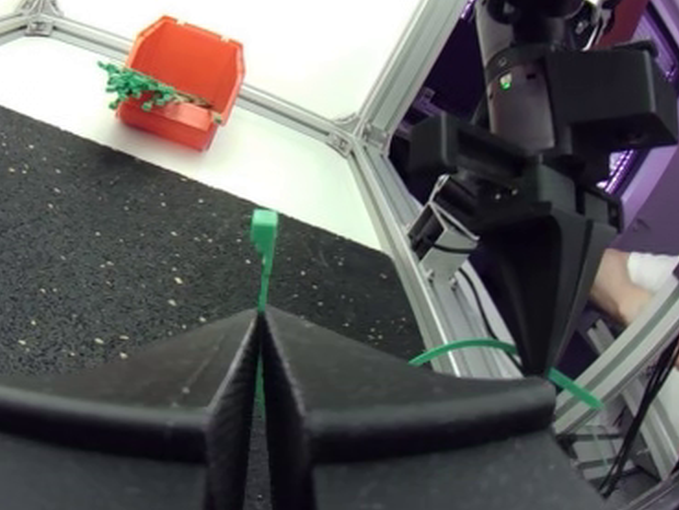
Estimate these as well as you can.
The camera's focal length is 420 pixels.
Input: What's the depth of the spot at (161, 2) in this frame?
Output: 0.610 meters
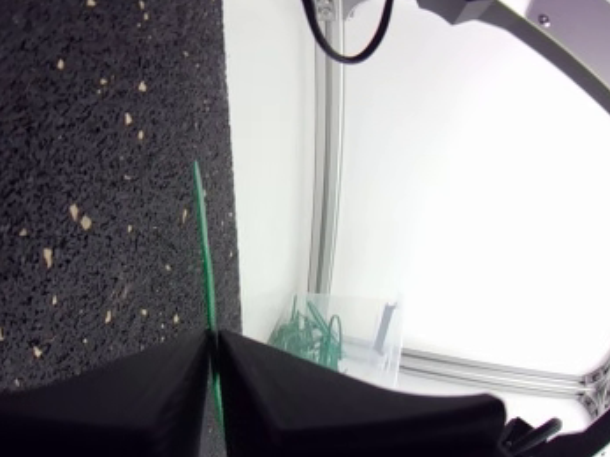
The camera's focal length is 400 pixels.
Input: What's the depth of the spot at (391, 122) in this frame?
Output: 0.623 meters
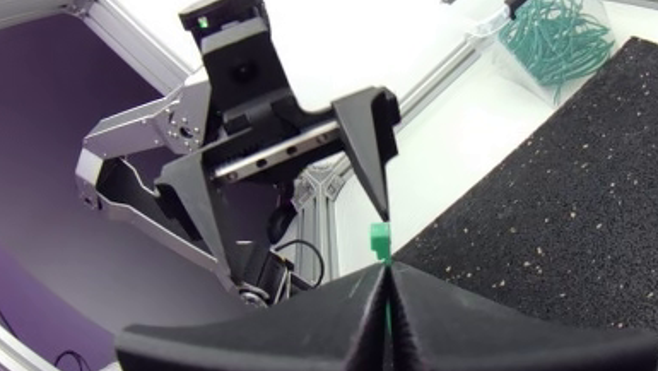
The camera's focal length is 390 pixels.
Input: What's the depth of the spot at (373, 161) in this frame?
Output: 0.190 meters
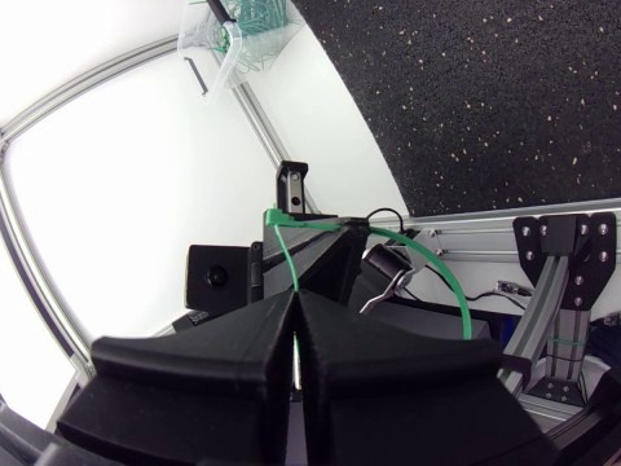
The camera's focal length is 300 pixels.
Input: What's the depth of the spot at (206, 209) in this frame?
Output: 0.748 meters
